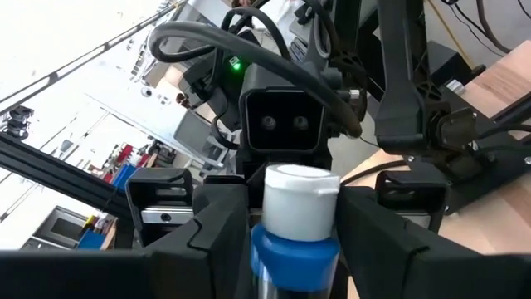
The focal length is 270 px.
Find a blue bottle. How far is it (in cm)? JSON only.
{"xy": [294, 247], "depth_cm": 9.2}
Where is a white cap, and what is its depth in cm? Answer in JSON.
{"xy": [301, 190], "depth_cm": 9.0}
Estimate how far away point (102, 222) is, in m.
3.106
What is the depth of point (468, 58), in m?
1.325
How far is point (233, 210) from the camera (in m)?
0.081
